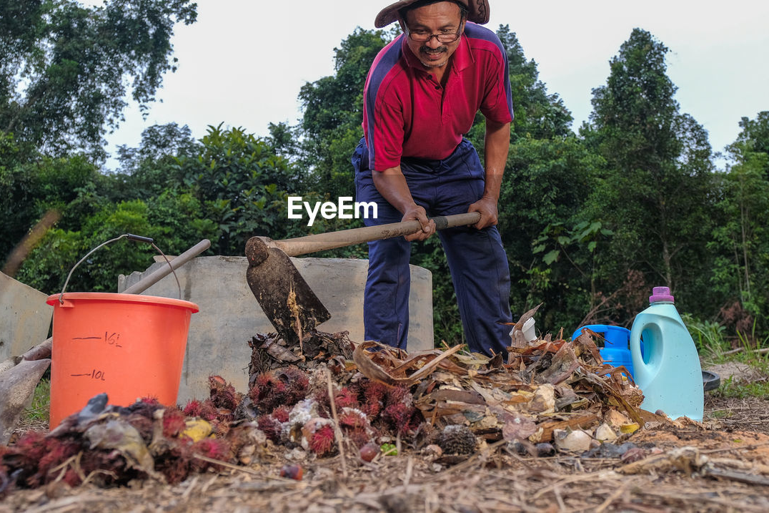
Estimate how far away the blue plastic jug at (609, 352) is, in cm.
332.4
